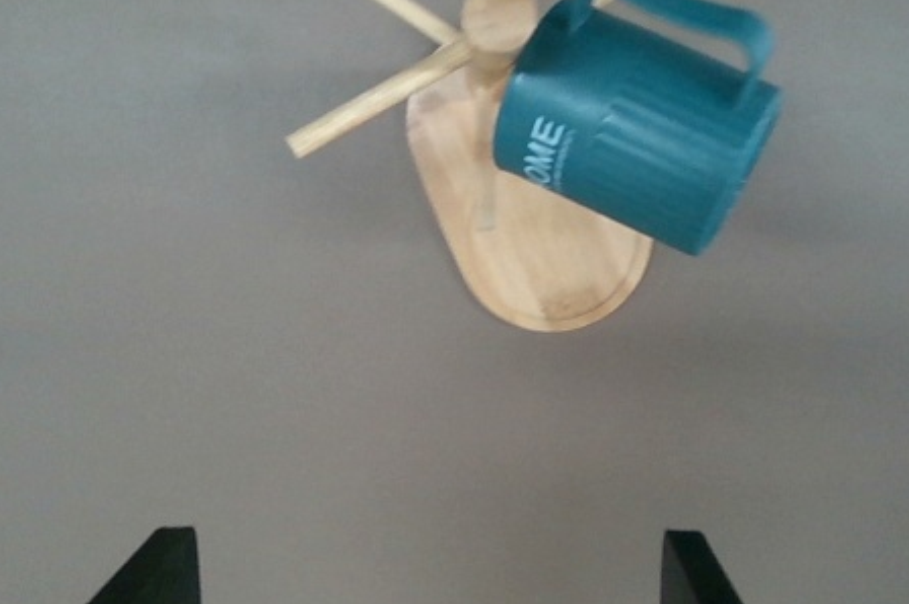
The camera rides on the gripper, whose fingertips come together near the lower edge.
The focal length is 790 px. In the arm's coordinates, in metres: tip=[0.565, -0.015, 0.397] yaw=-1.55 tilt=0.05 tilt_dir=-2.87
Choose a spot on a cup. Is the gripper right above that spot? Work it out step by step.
Cup: pixel (640, 134)
Where the gripper would land: (457, 288)
Gap right in the picture ≈ 0.075 m
Gap up in the picture ≈ 0.096 m
Picture right, in the arm's axes = (cos(yaw), sin(yaw)) = (cos(-1.55), sin(-1.55)) = (0.021, -1.000)
Picture up, in the arm's axes = (-sin(yaw), cos(yaw)) = (1.000, 0.021)
Move = gap right × picture right + gap up × picture up = 0.075 × (0.021, -1.000) + 0.096 × (1.000, 0.021) = (0.098, -0.073) m
Target = tip + move = (0.565, -0.015) + (0.098, -0.073) = (0.663, -0.088) m
Distance to move = √(0.098² + (-0.073)²) = 0.122 m
Lined up (within 0.02 m)? 0.122 ≥ 0.02, so no
